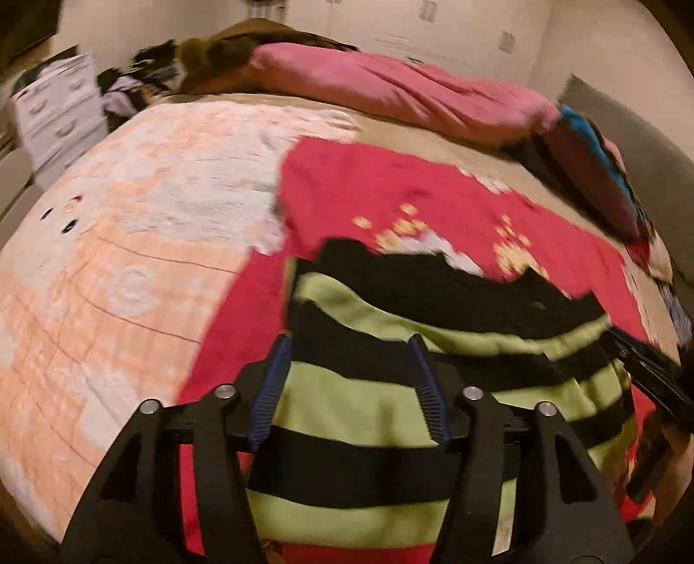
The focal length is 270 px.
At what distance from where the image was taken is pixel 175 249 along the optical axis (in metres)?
0.250

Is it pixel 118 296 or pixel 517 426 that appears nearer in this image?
pixel 517 426

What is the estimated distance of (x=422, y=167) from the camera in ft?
1.360

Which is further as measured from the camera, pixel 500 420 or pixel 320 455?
pixel 320 455

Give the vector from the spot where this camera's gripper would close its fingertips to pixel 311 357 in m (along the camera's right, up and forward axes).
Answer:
(-0.020, -0.012, 0.018)

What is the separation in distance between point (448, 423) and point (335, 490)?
0.299 feet

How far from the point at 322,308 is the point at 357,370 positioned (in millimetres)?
46

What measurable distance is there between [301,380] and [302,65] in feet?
2.661

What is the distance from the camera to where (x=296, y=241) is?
0.250m

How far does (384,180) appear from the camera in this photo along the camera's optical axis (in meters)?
0.363

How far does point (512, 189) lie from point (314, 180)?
38.4 centimetres

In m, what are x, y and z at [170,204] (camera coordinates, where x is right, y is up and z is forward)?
(-0.235, 0.095, 0.290)

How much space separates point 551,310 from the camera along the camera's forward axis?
0.246m

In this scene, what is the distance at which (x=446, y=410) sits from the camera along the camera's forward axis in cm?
7.2

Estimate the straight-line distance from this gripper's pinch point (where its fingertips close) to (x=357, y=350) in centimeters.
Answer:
4.2

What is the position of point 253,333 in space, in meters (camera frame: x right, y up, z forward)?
(-0.073, -0.045, 0.196)

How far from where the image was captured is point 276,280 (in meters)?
0.229

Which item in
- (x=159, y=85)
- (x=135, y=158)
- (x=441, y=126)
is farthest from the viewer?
(x=159, y=85)

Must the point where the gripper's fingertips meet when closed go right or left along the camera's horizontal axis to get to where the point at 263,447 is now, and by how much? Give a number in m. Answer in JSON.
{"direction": "left", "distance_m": 0.044}

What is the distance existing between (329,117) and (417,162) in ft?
0.863

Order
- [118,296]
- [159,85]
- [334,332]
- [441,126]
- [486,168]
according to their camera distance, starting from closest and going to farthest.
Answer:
[334,332] < [118,296] < [486,168] < [441,126] < [159,85]

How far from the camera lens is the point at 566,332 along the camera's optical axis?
220mm

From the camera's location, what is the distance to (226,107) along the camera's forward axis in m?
0.545

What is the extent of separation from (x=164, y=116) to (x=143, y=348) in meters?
0.663

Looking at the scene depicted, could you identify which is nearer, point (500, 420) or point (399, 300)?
point (500, 420)

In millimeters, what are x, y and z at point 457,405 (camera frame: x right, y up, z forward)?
(35, -41, 73)

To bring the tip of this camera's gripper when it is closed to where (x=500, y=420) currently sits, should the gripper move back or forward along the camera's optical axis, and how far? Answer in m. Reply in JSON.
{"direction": "back", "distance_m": 0.070}
